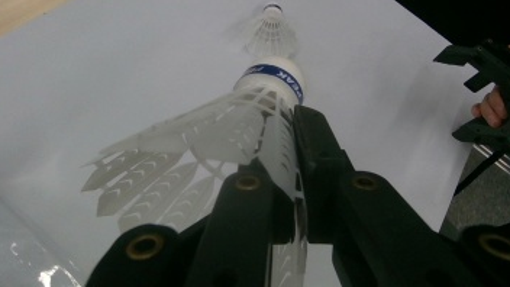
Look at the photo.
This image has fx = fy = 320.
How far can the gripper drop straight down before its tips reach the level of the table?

The drop is 21.8 cm.

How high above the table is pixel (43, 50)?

Its height is 0.0 cm.

